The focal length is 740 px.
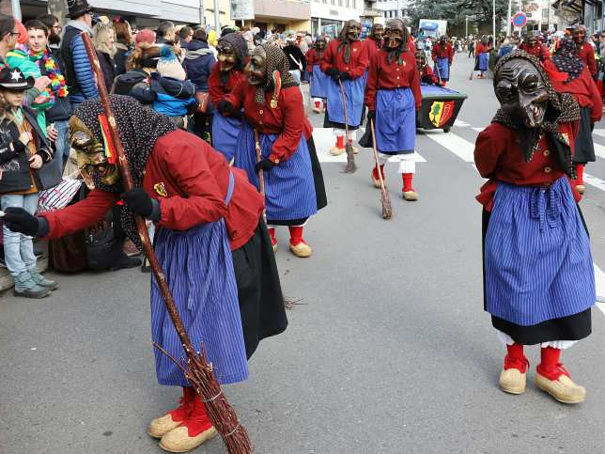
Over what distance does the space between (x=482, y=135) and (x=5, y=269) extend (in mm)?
4114

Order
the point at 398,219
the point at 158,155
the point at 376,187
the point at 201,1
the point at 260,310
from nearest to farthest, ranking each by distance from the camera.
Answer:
1. the point at 158,155
2. the point at 260,310
3. the point at 398,219
4. the point at 376,187
5. the point at 201,1

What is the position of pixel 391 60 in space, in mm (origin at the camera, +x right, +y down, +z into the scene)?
(998, -1869, 8361)

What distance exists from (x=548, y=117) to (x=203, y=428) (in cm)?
215

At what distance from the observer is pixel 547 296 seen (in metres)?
3.64

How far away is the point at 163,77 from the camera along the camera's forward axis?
646cm

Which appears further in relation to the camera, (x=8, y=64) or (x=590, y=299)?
(x=8, y=64)

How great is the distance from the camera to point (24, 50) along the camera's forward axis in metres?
5.89

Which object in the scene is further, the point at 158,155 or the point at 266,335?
the point at 266,335

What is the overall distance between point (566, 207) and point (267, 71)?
270 centimetres

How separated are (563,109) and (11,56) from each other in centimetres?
398

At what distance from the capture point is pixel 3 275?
19.2ft

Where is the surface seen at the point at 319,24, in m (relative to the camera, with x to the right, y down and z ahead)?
(1.27, -14.75, 54.24)

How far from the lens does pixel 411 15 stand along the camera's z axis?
64551 mm

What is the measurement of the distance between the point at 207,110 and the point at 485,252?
3.45m

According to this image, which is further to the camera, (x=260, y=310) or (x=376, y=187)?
(x=376, y=187)

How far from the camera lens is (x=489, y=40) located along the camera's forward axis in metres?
44.8

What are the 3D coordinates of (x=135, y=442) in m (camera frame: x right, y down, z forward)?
(-0.78, 1.00, 3.43)

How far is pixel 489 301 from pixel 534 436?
729 mm

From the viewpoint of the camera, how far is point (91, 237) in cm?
596

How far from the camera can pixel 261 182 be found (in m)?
6.04

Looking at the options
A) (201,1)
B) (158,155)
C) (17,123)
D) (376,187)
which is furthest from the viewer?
(201,1)

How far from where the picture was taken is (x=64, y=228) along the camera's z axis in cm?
315
